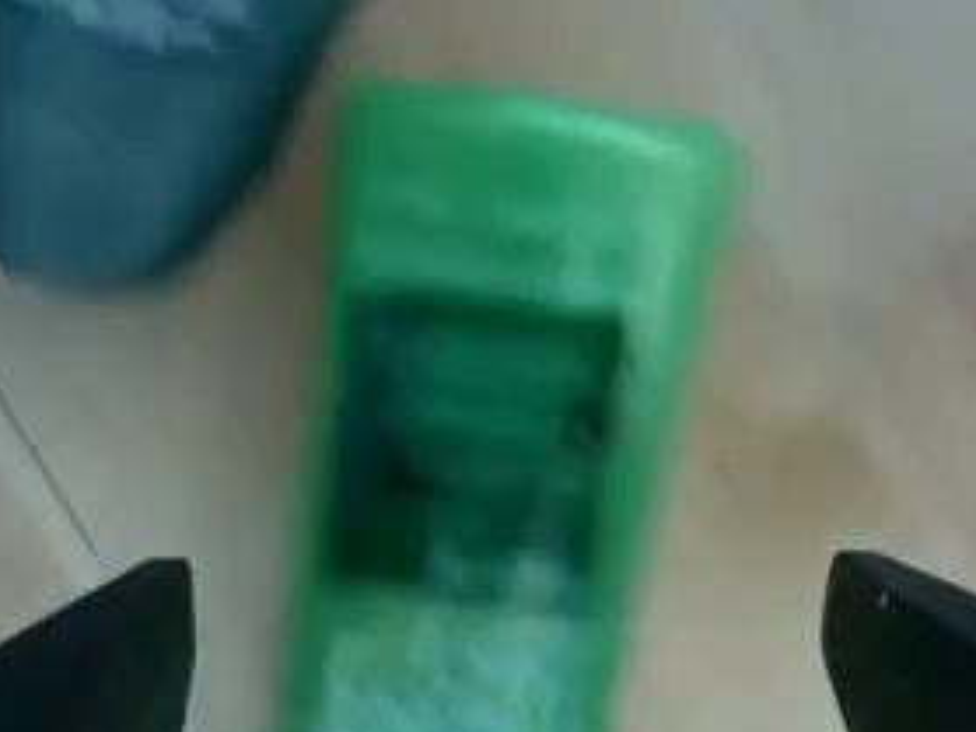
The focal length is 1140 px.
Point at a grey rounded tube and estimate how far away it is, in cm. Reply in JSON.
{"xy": [127, 12], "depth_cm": 9.4}
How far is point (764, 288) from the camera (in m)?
0.12
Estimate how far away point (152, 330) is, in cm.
12.9
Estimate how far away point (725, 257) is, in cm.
12.3
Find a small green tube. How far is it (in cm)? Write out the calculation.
Pixel: (488, 520)
Endpoints: (304, 547), (632, 603)
Apparent size = √((632 - 304)² + (603 - 547)²) = 333 px
Real size ≈ 3.2 cm
Depth = focal length × real size / apparent size = 1140 × 3.2 / 333 = 11.0 cm
